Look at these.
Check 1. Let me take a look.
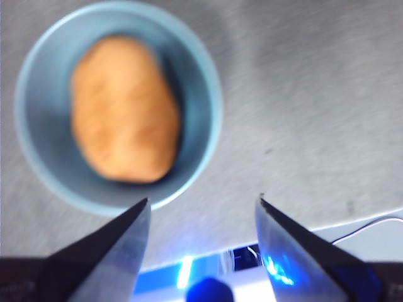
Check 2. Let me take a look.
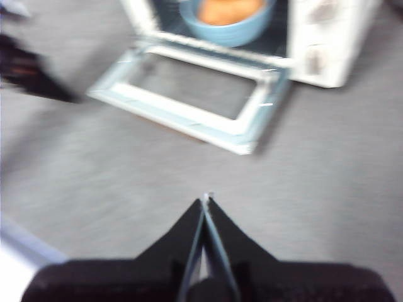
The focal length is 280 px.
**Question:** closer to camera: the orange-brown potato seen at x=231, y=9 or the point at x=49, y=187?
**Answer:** the orange-brown potato seen at x=231, y=9

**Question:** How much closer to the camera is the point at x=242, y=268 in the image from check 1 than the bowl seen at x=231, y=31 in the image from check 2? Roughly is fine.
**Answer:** 29 cm

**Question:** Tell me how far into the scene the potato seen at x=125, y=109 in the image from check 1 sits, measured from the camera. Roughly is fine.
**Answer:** roughly 17 cm

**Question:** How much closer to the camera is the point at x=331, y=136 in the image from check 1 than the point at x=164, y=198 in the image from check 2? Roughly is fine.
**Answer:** 18 cm

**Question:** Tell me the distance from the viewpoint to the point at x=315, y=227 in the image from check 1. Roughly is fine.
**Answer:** roughly 23 cm

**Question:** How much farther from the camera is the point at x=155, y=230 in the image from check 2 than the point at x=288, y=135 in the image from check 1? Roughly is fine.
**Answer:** 16 cm

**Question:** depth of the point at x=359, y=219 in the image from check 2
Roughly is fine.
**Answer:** roughly 34 cm

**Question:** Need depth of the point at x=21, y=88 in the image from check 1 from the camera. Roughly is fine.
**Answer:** roughly 17 cm

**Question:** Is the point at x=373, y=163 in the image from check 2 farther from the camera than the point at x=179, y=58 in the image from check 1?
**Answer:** yes

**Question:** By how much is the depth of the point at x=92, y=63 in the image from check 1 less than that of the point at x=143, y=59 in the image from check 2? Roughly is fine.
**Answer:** 40 cm

